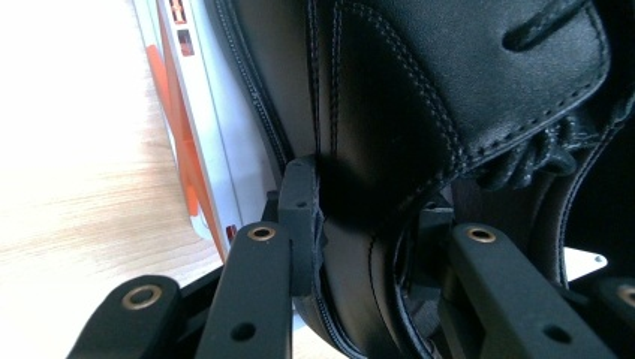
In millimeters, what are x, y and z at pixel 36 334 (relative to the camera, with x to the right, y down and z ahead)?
(-227, 125, 261)

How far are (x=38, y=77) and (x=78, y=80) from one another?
0.024 meters

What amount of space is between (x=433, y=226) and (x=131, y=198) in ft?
0.890

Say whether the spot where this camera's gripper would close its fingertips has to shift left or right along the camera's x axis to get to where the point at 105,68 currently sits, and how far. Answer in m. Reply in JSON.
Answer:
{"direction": "left", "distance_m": 0.176}

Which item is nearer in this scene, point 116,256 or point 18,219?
point 18,219

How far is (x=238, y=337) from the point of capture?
0.170ft

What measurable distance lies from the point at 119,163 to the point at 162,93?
2.76 inches

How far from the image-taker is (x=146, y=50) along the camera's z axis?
26.2 cm

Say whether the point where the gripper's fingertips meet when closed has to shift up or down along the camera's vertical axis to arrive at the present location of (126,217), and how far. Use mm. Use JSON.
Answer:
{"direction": "down", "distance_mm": 31}

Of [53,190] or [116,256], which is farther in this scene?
[116,256]

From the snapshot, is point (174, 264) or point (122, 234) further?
point (174, 264)

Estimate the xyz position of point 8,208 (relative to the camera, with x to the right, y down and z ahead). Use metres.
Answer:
(-0.230, 0.021, 0.240)

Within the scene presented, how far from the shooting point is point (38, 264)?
0.832 feet

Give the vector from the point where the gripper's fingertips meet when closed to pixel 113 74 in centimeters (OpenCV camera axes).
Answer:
(-17.2, -8.6, 14.4)

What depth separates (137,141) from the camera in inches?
10.70

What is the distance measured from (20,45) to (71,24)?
0.035 metres

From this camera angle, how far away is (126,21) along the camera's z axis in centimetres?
25.4

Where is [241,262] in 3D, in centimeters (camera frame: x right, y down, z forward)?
(-1.5, 1.7, 6.6)

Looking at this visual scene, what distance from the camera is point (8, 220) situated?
24.1 cm

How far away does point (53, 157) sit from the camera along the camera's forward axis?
247 millimetres

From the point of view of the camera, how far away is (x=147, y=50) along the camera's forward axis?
0.261 metres

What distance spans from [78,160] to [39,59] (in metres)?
0.076

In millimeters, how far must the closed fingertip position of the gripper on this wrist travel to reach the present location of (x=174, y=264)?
252

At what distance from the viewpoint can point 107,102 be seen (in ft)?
0.843
